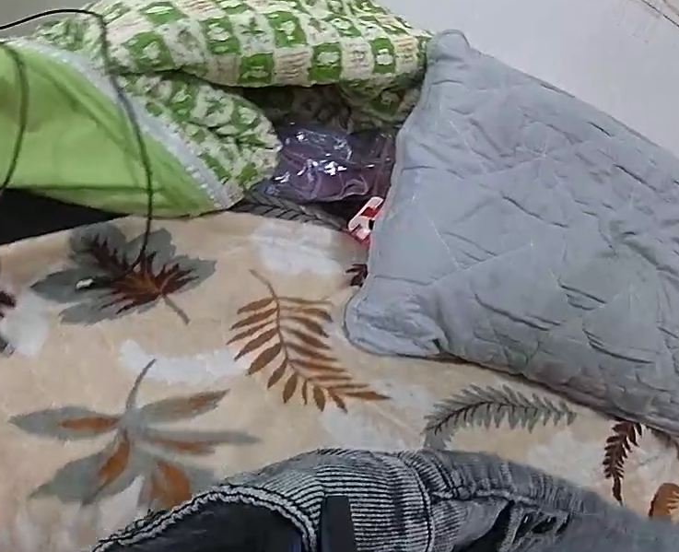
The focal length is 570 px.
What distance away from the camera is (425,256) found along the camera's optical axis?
0.575m

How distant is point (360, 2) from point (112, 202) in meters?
0.454

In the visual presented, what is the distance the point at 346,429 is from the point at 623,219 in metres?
0.435

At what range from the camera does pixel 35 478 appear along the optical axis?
0.307 meters

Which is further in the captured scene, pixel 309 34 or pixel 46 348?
pixel 309 34

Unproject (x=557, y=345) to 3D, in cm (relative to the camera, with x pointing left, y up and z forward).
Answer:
(-23.8, -6.9, 58.2)

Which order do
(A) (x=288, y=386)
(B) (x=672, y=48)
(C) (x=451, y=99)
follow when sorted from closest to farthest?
(A) (x=288, y=386) < (C) (x=451, y=99) < (B) (x=672, y=48)

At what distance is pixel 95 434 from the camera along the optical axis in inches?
14.14

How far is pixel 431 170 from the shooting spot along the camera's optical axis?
0.611 meters

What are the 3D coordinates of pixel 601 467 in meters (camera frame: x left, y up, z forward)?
(-0.286, -0.195, 0.539)

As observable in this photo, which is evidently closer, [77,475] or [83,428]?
[77,475]

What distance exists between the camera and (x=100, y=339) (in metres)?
0.435

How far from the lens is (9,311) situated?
41.6 centimetres

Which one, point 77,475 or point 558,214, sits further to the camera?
point 558,214

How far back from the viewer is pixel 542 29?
2.806 feet

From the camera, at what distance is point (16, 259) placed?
42.1cm

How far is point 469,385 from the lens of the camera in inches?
22.46

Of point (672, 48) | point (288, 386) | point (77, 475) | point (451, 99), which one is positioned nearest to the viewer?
point (77, 475)

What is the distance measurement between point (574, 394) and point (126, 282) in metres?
0.509

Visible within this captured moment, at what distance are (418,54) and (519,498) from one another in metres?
0.621

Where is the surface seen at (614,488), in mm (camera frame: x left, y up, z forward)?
(-297, -214, 521)

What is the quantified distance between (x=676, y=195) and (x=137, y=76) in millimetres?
672

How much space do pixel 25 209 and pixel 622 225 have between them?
0.646 m
